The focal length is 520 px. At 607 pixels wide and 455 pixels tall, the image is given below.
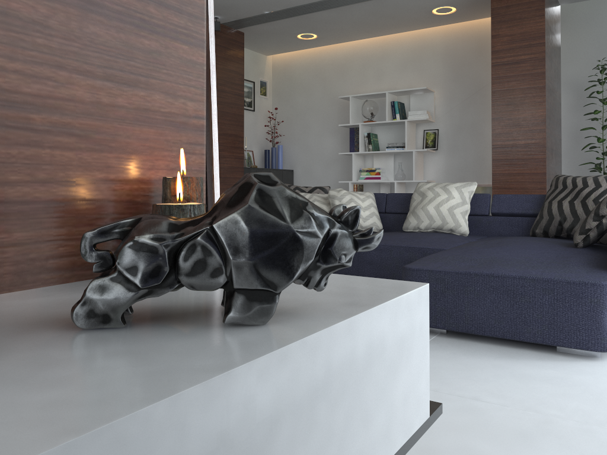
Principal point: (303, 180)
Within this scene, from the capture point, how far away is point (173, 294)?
66cm

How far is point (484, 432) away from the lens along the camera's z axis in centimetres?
137

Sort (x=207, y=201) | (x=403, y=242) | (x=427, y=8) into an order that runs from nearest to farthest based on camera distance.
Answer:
(x=207, y=201), (x=403, y=242), (x=427, y=8)

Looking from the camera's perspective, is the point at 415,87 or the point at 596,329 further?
the point at 415,87

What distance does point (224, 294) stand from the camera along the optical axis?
22.2 inches

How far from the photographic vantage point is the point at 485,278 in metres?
2.15

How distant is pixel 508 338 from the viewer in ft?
6.89

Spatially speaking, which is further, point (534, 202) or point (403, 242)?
point (534, 202)

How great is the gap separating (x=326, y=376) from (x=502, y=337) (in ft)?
6.06

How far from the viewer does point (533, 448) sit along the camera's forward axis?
1.29 meters

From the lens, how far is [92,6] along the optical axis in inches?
30.5

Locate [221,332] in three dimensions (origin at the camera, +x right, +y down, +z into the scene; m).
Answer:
(-0.07, 0.14, 0.48)

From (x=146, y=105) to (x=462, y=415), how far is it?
4.01 feet

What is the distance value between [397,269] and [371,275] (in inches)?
7.3

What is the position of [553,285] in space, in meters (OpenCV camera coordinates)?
(0.96, 0.40, 2.01)

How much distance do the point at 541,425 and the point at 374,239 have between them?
120 centimetres

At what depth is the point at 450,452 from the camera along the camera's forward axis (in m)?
1.27

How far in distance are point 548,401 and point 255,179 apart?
4.80ft

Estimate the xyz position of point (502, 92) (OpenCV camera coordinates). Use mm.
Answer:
(1799, -797, 4737)

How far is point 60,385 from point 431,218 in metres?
3.59

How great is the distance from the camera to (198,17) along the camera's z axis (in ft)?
3.15

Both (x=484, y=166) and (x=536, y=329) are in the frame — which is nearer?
(x=536, y=329)

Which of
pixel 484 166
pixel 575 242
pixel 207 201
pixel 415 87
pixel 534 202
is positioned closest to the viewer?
pixel 207 201
